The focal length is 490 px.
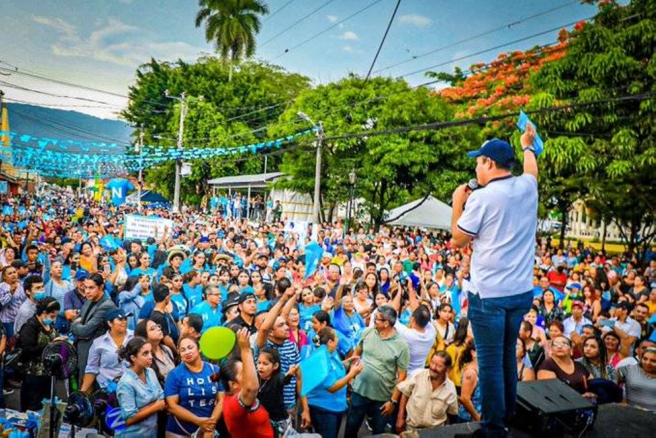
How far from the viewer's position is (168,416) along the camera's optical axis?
422 centimetres

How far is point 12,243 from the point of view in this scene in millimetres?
11398

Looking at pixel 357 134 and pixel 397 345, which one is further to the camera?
pixel 357 134

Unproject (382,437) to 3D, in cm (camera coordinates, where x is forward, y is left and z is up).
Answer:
(293, -33, -130)

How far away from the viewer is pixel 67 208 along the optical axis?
112 ft

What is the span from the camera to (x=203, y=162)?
36688 mm

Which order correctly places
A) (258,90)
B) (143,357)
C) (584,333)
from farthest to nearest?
1. (258,90)
2. (584,333)
3. (143,357)

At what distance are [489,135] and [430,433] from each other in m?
18.9

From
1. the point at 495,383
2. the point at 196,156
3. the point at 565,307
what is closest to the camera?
the point at 495,383

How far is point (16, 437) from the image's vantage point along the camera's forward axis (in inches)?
160

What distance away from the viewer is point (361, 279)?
9.02 meters

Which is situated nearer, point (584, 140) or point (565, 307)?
point (565, 307)

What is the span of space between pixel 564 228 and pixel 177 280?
2105 cm

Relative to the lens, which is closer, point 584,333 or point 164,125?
point 584,333

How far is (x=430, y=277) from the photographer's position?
32.3ft

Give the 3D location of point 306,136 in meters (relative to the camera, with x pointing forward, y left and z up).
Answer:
(23.92, 1.04, 3.99)

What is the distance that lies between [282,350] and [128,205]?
1748 inches

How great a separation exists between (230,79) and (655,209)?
34.9 m

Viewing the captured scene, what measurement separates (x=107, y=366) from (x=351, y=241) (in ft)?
39.0

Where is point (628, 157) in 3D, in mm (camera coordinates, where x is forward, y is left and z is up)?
(13391, -8183, 1660)

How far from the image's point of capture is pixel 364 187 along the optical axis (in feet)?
82.8

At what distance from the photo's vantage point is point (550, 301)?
872cm

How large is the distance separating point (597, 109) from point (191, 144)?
28033 mm
